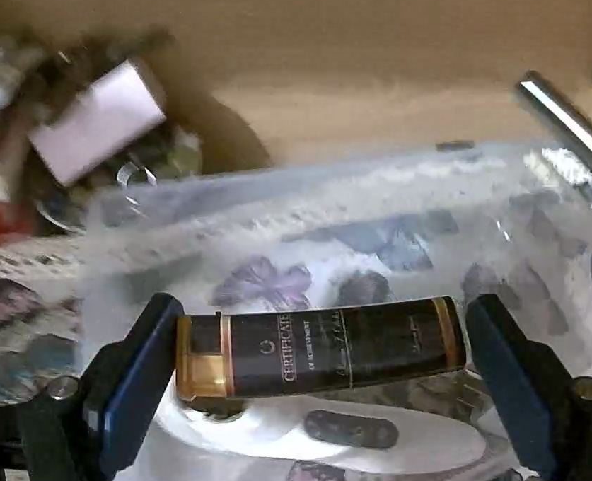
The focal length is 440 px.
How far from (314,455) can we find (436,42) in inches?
11.64

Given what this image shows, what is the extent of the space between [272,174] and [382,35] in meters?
0.160

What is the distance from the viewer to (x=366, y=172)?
0.290m

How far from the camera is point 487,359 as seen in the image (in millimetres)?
95

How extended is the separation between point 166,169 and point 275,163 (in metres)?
0.125

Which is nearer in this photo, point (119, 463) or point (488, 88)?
point (119, 463)

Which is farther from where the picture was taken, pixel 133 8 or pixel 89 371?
pixel 133 8

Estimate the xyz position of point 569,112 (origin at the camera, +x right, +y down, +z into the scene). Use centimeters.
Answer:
(10.2, -4.6, 13.4)

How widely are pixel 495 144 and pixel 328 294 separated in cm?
22.0

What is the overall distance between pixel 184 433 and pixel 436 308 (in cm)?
10.9

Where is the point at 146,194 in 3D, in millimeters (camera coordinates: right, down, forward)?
(-69, -20, 191)

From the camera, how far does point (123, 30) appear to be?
23.5 cm

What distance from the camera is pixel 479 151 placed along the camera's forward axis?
0.335 m

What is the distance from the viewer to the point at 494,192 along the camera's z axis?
1.023ft

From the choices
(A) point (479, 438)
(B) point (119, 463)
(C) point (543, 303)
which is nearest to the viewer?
(B) point (119, 463)

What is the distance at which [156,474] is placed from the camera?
0.169 metres

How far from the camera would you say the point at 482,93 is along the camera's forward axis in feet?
1.145

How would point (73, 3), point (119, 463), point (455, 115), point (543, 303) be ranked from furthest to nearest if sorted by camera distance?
point (455, 115) → point (543, 303) → point (73, 3) → point (119, 463)

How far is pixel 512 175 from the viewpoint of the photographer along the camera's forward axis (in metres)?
0.321

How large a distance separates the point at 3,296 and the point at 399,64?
31.5 centimetres

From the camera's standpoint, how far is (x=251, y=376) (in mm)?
102

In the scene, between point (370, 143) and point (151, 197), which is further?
point (370, 143)

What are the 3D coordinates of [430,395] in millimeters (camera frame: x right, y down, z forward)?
(67, 80, 205)
